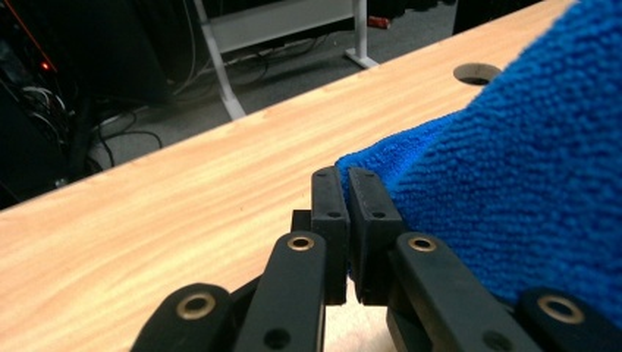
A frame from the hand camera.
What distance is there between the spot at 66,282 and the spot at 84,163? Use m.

About 1.288 metres.

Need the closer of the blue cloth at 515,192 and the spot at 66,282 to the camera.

The blue cloth at 515,192.

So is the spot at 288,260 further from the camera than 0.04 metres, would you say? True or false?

True.

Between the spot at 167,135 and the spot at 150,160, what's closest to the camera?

The spot at 150,160.

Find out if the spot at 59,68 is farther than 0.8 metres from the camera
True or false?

True.

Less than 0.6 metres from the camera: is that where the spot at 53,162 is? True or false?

False.

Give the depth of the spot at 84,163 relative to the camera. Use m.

About 1.262 metres.

